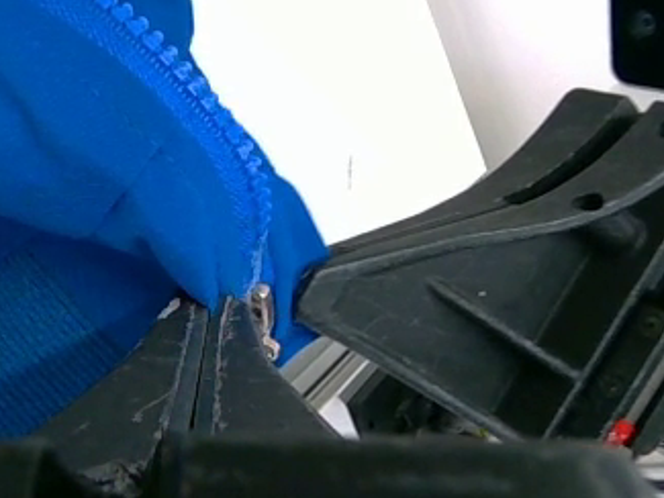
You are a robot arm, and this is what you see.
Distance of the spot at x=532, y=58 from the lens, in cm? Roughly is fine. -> Roughly 74cm
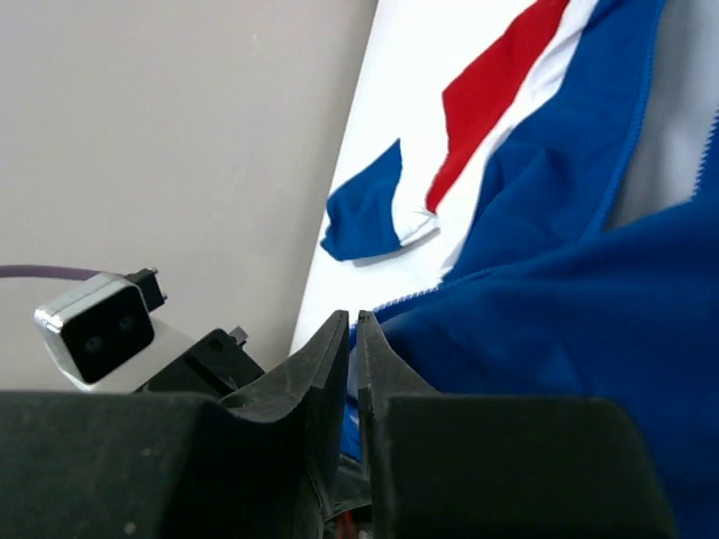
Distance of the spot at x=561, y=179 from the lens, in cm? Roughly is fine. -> Roughly 29cm
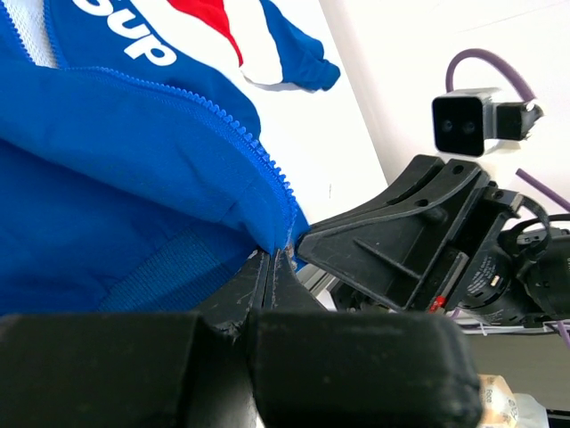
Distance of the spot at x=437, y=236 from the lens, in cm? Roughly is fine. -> Roughly 21cm
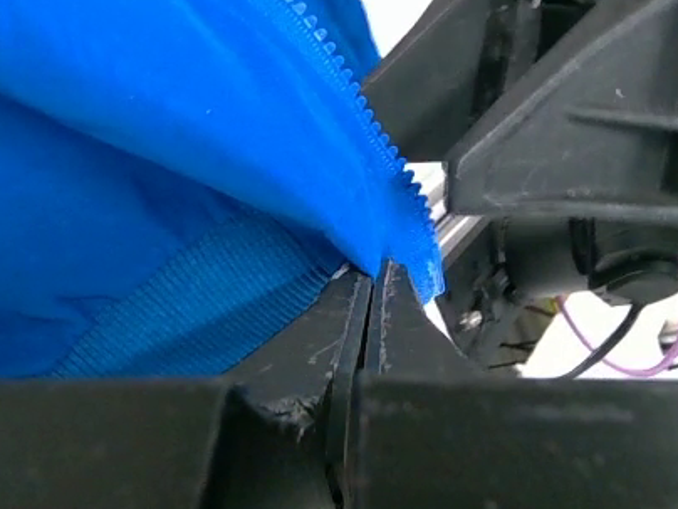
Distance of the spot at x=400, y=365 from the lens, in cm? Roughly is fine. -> Roughly 9cm
